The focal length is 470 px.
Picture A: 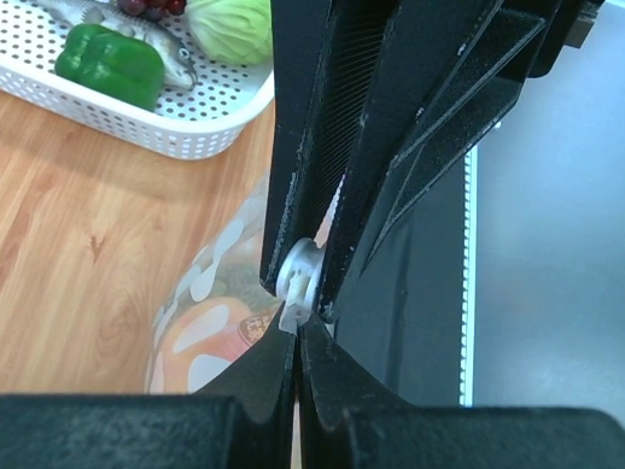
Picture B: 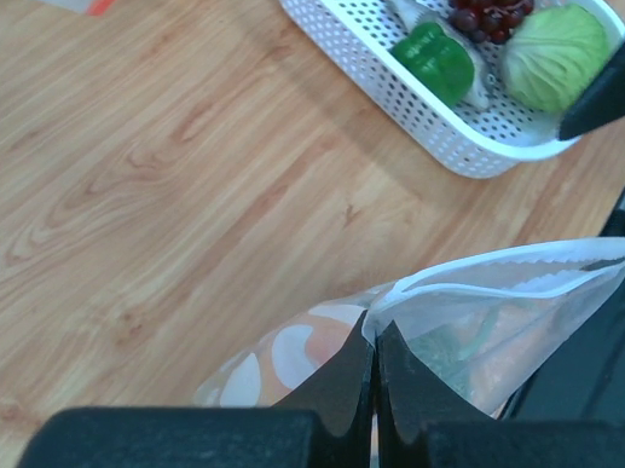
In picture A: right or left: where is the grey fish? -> left
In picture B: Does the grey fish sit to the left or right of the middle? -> right
